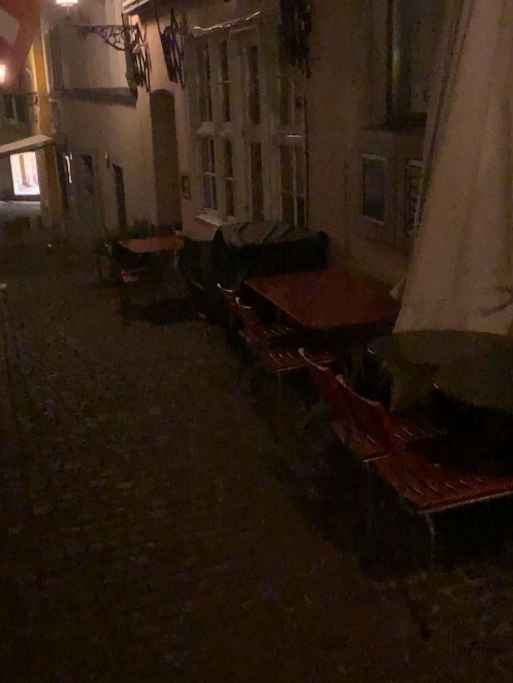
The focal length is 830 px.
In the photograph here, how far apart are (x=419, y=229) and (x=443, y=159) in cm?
34

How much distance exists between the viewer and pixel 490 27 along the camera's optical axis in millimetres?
3540

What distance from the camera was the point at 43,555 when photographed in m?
3.44

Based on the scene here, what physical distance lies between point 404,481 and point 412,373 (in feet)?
2.11

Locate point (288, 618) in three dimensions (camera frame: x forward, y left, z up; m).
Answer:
(2.81, -0.11, -0.93)

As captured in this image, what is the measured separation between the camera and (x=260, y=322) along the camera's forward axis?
462 cm

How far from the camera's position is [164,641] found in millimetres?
2743

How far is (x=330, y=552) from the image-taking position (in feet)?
10.7

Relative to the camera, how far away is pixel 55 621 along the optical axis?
115 inches

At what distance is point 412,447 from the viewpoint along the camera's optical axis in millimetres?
3132

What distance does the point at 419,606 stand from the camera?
279 cm

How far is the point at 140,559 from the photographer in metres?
3.35

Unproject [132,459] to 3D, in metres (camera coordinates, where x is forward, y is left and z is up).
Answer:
(4.49, 0.67, -0.64)

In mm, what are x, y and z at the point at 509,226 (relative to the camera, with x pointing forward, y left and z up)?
(3693, -1124, 515)
